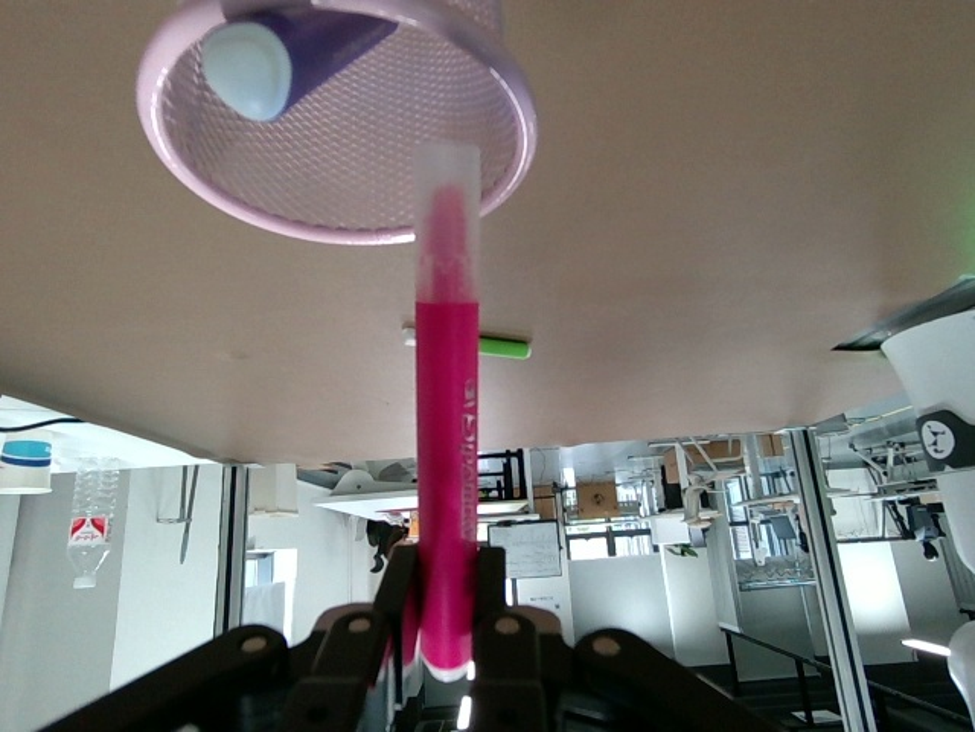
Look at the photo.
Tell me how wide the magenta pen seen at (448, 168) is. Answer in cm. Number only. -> 1.4
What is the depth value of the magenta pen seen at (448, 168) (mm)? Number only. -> 130
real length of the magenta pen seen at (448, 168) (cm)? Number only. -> 12.3
